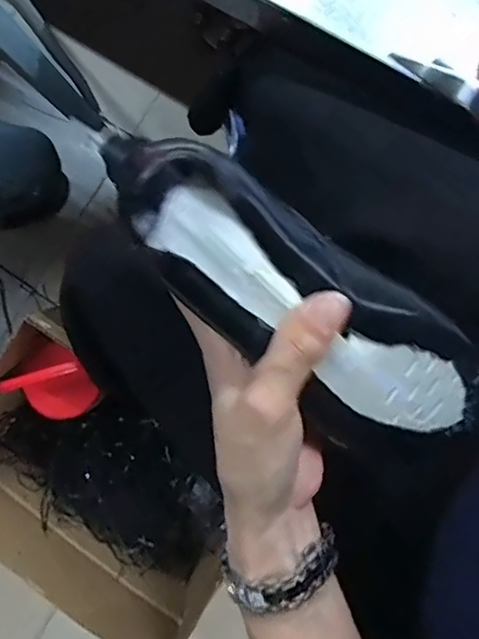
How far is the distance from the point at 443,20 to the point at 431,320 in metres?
0.27

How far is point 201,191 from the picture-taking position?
0.782 feet

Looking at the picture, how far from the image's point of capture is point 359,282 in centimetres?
29.9

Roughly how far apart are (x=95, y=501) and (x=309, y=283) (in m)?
0.89

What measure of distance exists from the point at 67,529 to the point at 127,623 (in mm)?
180

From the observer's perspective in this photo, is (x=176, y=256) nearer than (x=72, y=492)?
Yes

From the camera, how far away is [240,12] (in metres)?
0.43

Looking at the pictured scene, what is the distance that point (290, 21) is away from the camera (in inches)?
16.28

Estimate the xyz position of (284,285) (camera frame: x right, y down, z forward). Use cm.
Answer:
(2.1, -1.8, 26.3)

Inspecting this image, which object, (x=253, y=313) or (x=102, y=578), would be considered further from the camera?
(x=102, y=578)

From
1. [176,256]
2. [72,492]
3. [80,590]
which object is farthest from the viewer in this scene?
[72,492]

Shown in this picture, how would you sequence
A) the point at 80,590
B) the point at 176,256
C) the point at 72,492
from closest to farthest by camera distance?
1. the point at 176,256
2. the point at 80,590
3. the point at 72,492

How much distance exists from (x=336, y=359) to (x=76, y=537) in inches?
34.17

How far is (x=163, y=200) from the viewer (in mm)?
235

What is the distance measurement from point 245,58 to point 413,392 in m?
0.33

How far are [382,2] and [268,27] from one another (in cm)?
9.4

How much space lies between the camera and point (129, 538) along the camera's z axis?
106.7cm

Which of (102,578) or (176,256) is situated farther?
(102,578)

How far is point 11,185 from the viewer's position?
744mm

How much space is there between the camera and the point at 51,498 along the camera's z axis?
1.03 meters

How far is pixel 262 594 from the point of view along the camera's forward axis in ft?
0.96

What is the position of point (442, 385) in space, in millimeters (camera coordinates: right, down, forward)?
(105, 29, 310)

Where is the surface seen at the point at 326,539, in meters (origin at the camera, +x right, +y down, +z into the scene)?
(0.042, 0.104, 0.312)
